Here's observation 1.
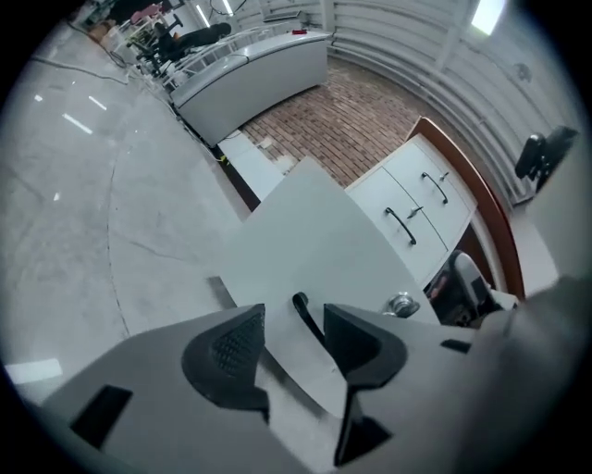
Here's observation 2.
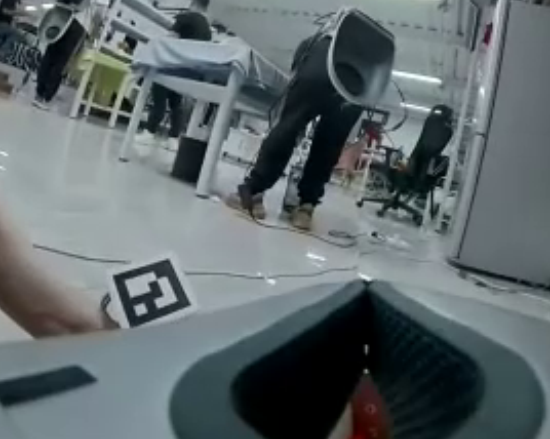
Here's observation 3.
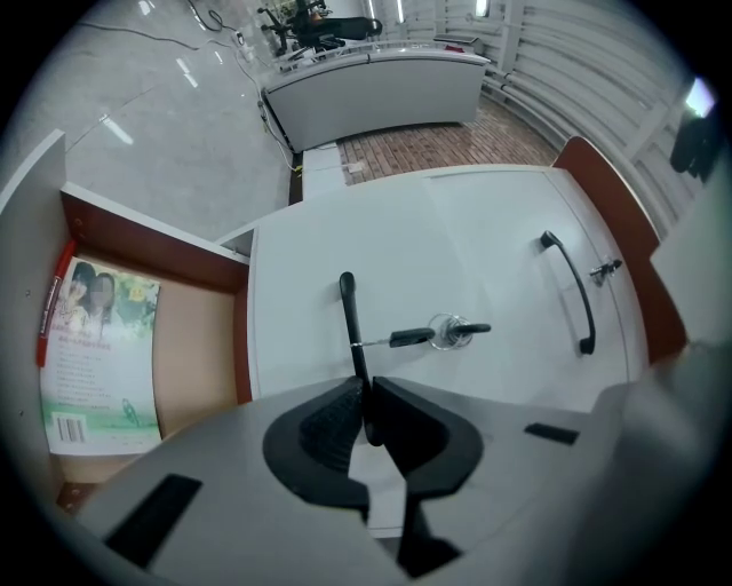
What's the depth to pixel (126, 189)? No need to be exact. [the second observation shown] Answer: 1391 millimetres
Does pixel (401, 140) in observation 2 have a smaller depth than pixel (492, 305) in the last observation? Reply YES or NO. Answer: NO
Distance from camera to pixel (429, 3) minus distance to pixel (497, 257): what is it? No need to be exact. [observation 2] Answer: 1689 millimetres
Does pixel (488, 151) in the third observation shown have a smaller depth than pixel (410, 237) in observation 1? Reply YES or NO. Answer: NO
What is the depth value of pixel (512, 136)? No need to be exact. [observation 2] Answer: 1152 millimetres
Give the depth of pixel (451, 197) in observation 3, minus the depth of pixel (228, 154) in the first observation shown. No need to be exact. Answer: -899 millimetres
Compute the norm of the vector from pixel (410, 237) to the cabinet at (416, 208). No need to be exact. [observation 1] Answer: 91 millimetres
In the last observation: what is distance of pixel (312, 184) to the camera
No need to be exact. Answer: 923 millimetres
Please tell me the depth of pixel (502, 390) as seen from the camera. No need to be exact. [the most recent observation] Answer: 106 millimetres
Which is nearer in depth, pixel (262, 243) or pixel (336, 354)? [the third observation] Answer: pixel (336, 354)
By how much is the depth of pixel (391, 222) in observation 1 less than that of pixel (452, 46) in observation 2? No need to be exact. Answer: 2973 millimetres
